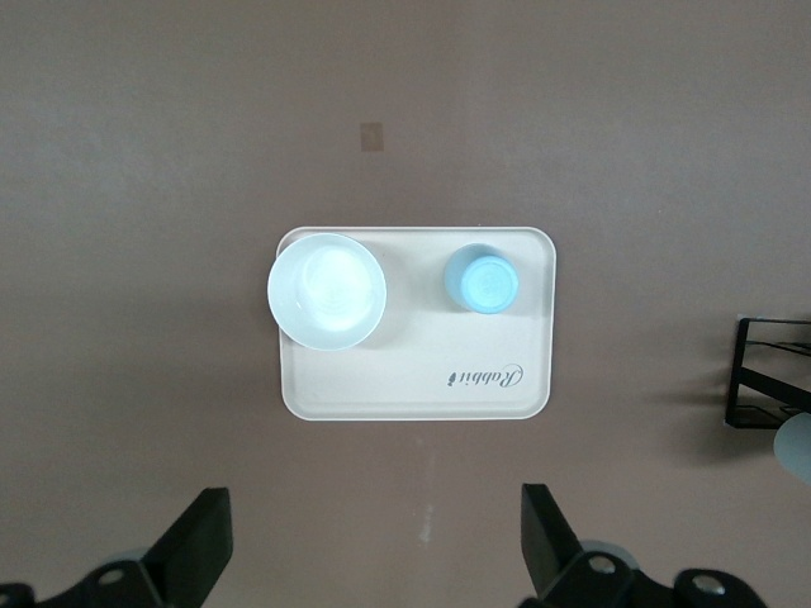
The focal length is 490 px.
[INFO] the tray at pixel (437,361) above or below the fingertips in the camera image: above
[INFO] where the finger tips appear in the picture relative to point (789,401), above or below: below
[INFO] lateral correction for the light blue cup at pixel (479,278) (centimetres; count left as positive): -7.5
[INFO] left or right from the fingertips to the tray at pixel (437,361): right
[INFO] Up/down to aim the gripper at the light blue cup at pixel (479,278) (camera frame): up
